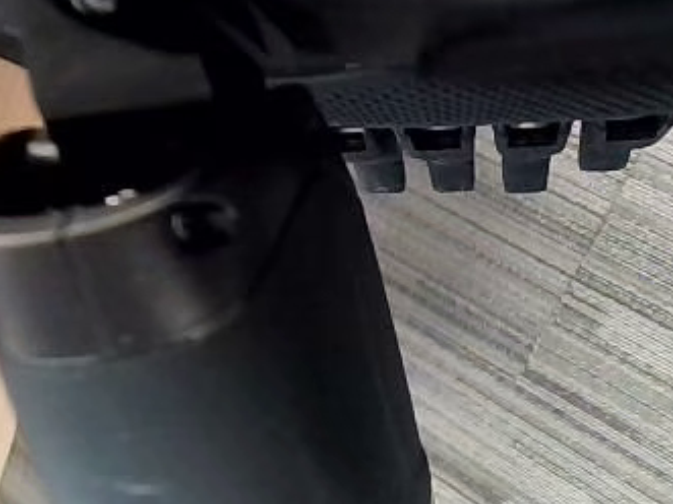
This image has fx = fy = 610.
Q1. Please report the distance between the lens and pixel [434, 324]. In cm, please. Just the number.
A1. 66.2

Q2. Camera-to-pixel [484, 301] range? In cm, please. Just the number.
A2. 63.4

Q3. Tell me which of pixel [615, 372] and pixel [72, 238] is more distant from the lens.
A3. pixel [615, 372]

